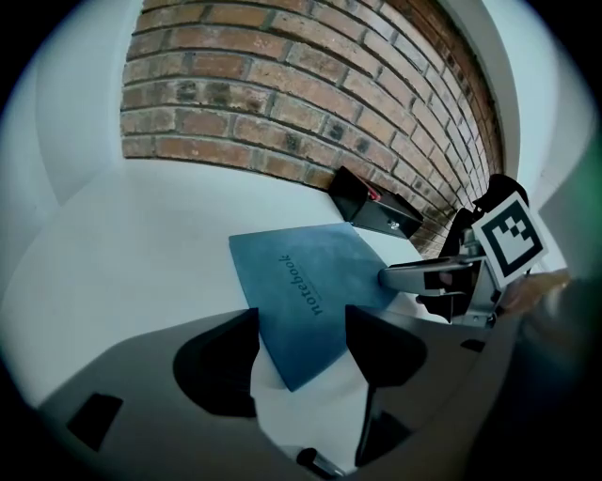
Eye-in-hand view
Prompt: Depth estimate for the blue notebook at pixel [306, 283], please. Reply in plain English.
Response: Approximately 12.2 cm.

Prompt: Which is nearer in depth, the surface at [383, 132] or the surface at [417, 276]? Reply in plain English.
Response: The surface at [417, 276] is in front.

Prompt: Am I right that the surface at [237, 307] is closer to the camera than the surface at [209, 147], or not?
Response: Yes.

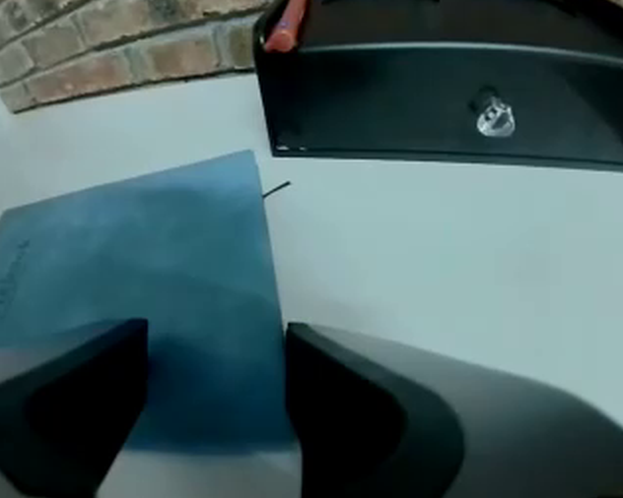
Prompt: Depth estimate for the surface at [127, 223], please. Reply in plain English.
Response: Approximately 12.7 cm.

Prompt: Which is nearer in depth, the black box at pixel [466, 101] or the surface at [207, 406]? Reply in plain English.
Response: The surface at [207, 406] is in front.

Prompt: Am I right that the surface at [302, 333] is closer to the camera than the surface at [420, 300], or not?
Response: Yes.

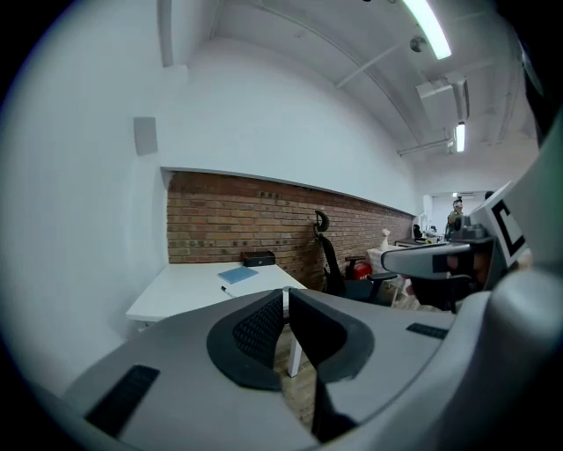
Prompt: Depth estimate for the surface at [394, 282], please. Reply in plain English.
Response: Approximately 123.7 cm.

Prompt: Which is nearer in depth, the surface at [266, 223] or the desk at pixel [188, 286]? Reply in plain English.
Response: The desk at pixel [188, 286] is in front.

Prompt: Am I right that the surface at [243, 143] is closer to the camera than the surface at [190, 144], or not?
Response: No.

